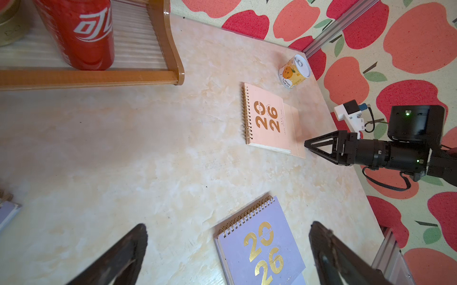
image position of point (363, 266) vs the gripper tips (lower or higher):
Lower.
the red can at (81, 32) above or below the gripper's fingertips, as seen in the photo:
Above.
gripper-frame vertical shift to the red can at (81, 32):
10.7 cm up.
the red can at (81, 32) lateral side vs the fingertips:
Left.
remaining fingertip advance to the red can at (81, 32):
13.8 cm.
